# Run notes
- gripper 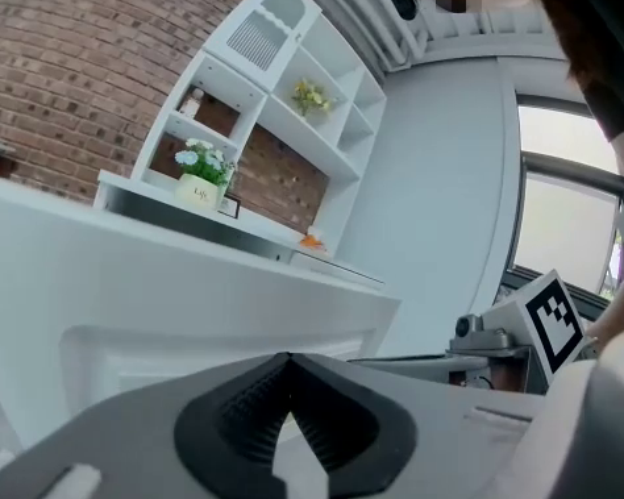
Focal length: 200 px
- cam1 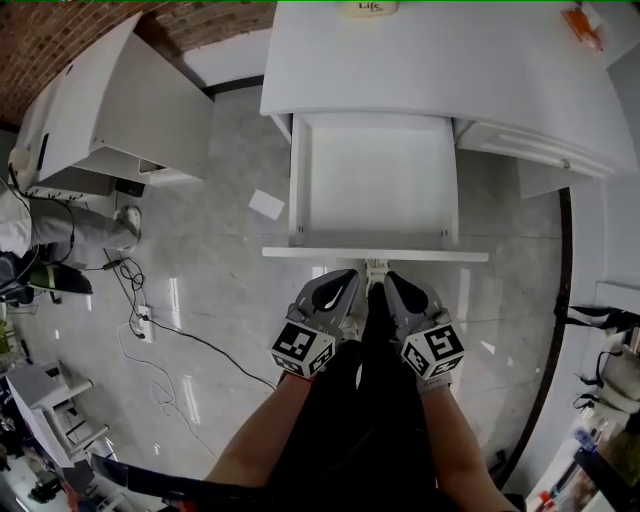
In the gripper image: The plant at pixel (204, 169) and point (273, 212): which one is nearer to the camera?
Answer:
Out of the plant at pixel (204, 169) and point (273, 212), closest to the camera is the plant at pixel (204, 169).
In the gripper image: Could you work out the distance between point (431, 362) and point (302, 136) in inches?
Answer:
Measured point to point, point (431, 362) and point (302, 136) are 39.8 inches apart.
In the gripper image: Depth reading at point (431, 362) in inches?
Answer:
Point (431, 362) has a depth from the camera of 4.6 inches.
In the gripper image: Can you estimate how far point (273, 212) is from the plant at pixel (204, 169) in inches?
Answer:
From the plant at pixel (204, 169) to point (273, 212) it is 27.5 inches.
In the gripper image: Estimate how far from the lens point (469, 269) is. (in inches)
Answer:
The estimated depth of point (469, 269) from the camera is 38.4 inches.
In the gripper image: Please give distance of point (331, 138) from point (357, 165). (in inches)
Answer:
The Euclidean distance from point (331, 138) to point (357, 165) measures 11.4 inches.
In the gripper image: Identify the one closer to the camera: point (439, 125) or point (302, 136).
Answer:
In the depth comparison of point (439, 125) and point (302, 136), the closer one is point (302, 136).
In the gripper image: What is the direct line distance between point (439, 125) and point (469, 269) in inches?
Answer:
The distance separating point (439, 125) and point (469, 269) is roughly 41.7 inches.
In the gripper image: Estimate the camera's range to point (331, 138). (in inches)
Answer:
Seen from the camera, point (331, 138) lies at a depth of 37.3 inches.
